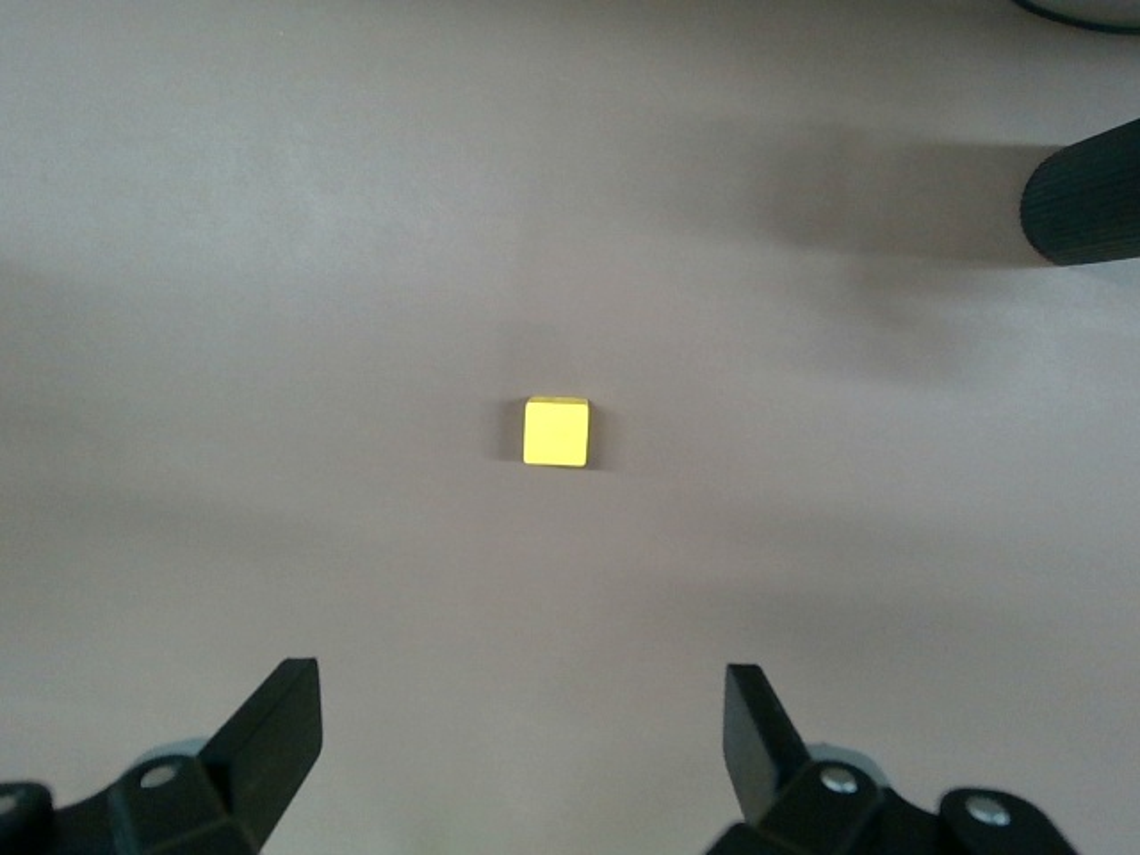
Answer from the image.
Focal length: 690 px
1. For a two-finger grasp, how wide is the yellow block?
5.0 cm
2. please estimate depth for the yellow block
54.3 cm
